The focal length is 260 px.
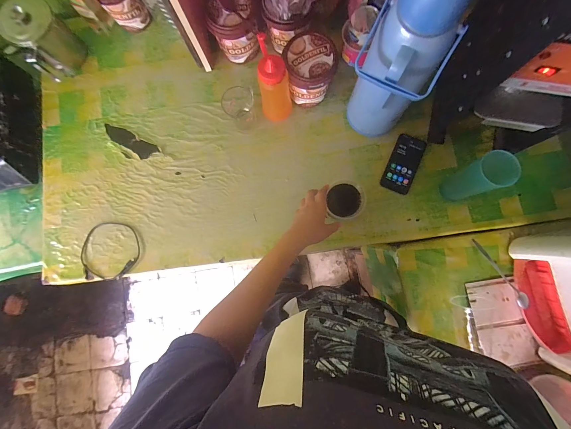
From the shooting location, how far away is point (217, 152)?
719 millimetres

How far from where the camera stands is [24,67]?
2.701 ft

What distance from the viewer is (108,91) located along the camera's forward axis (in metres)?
0.760

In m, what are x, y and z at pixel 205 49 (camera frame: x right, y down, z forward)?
(-0.219, -0.450, 0.708)

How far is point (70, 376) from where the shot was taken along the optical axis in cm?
140.2

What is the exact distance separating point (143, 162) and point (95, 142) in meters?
0.161

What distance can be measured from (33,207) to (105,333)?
0.925 m

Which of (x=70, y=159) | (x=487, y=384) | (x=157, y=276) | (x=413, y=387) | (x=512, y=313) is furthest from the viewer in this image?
(x=157, y=276)

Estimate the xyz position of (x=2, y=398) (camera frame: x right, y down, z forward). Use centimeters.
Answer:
(-155.0, 100.8, 142.1)

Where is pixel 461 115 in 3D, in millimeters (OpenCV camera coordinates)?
(439, -246, 647)

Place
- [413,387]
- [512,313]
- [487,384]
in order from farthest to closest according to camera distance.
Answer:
[512,313] → [487,384] → [413,387]

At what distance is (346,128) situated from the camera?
0.714 meters

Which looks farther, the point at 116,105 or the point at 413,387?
the point at 116,105

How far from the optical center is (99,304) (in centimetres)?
144.6

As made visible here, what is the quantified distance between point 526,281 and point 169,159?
0.971m

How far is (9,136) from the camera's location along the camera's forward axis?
0.738m

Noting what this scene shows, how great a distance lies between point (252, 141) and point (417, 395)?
26.00 inches

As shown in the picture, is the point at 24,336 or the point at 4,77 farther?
the point at 24,336

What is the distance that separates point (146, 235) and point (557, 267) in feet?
3.241

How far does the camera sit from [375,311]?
43.8 cm

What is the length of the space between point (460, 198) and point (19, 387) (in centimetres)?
230.7

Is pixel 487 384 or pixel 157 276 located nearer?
pixel 487 384

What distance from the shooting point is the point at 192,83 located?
75.2 centimetres
